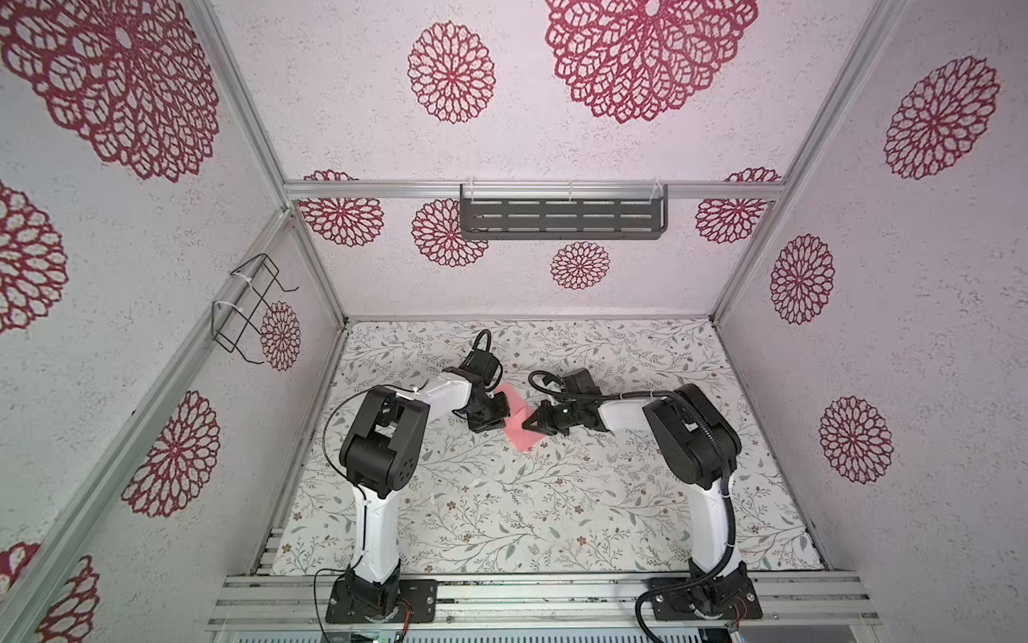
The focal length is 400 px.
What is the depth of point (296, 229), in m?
1.002
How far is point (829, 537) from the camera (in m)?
0.862
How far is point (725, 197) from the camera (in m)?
0.995
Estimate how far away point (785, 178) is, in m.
0.936
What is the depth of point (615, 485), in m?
0.906
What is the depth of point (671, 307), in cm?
126.8
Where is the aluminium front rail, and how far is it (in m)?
(246, 601), 0.766 m
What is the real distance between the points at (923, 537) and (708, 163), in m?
0.824
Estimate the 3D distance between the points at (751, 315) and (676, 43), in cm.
74.1
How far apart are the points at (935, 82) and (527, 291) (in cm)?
89.2
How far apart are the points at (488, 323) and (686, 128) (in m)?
0.696
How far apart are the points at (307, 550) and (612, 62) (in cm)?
114.5
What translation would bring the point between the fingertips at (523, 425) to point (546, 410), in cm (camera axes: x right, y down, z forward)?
4.9, -5.0, -8.3
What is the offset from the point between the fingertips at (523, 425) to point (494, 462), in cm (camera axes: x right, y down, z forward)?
-7.0, 7.7, -6.0
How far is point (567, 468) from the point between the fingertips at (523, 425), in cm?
14.9
